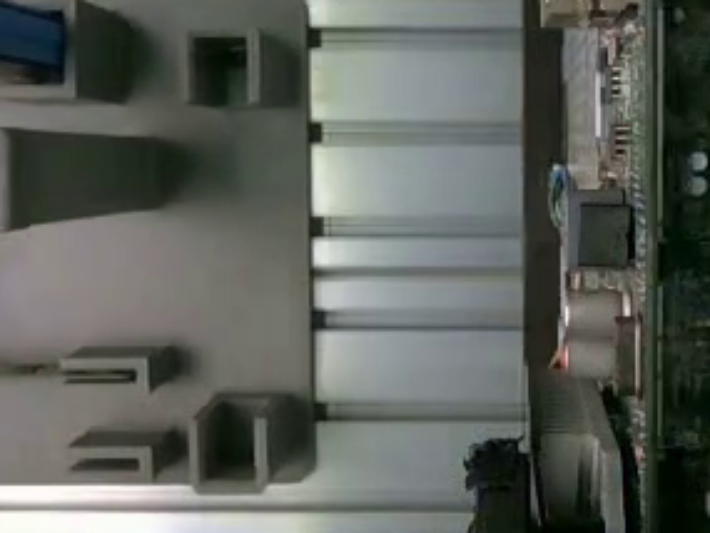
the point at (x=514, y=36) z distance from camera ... 0.398 m
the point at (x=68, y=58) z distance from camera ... 0.386 m
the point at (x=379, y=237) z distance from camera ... 0.420 m
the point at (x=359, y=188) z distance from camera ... 0.419 m
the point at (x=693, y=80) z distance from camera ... 0.374 m
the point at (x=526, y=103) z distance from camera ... 0.387 m
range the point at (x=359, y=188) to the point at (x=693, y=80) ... 0.145 m
